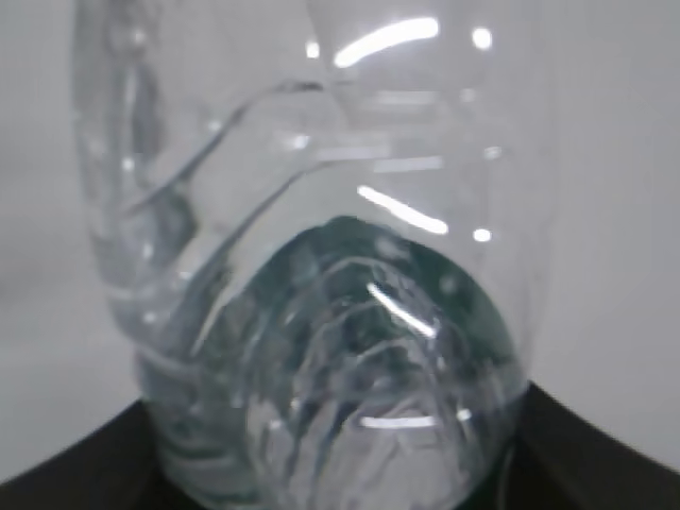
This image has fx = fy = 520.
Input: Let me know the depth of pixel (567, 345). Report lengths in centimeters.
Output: ~41.5 cm.
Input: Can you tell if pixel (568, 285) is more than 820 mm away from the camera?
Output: No.
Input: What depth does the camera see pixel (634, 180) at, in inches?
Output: ~15.3 in.
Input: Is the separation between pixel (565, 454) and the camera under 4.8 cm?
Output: No.
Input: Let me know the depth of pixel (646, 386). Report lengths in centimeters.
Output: ~41.4 cm.
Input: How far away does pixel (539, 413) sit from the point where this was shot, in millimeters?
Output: ~81 mm.
